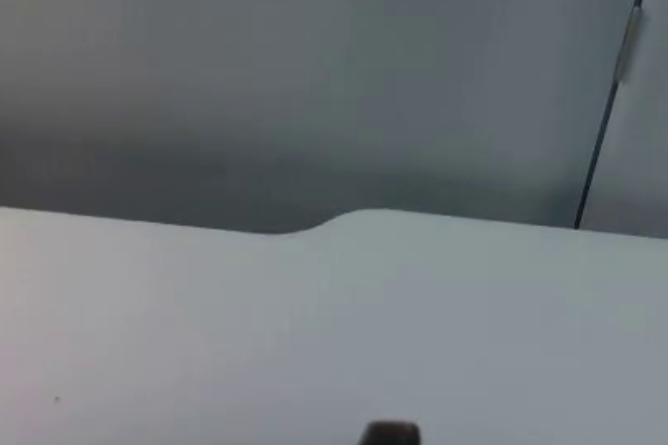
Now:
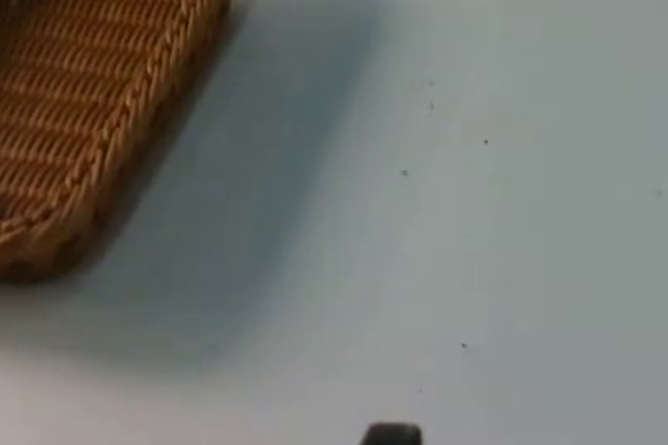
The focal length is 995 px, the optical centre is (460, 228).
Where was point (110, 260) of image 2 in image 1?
out of view
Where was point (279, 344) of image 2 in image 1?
out of view
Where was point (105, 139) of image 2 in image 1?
out of view
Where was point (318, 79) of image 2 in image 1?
out of view
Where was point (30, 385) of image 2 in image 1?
out of view
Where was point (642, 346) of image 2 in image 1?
out of view
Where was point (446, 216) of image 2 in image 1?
out of view
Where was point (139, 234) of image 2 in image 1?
out of view
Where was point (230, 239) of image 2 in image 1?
out of view
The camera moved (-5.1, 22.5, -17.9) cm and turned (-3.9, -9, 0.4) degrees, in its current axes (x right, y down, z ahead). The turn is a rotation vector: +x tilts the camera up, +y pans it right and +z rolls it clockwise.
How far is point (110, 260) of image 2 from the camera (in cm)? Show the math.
Same point in image 1: out of view, so can't triangulate
Estimated depth: about 49.8 cm
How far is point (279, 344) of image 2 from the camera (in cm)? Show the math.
Same point in image 1: out of view, so can't triangulate
Estimated depth: about 46.2 cm
